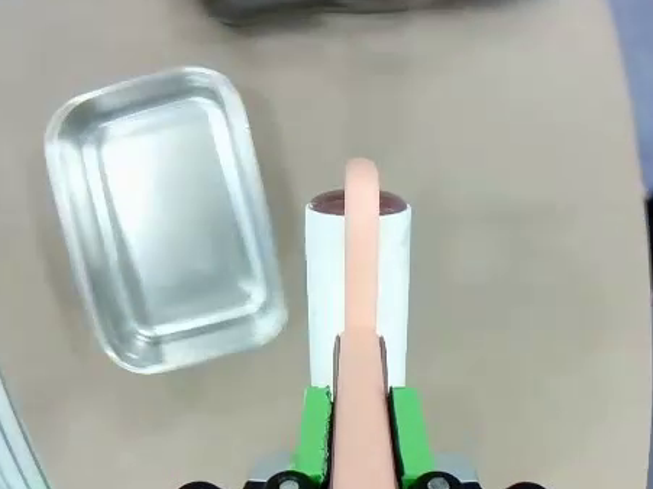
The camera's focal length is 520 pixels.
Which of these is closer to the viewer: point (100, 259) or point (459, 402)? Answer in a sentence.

Comparing how far point (100, 259) and point (459, 402) are from the camera, the nearer is point (100, 259).

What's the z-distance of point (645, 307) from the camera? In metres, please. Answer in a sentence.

From where the picture was taken, point (645, 307) is about 0.446 metres away.

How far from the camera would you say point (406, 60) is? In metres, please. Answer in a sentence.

Along the camera's viewing axis, point (406, 60) is 0.390 metres out.

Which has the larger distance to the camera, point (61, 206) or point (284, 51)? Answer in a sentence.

Comparing point (284, 51) and point (61, 206), the more distant object is point (284, 51).

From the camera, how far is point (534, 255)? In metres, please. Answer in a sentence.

The z-distance from the camera to point (534, 255) is 0.422 metres.

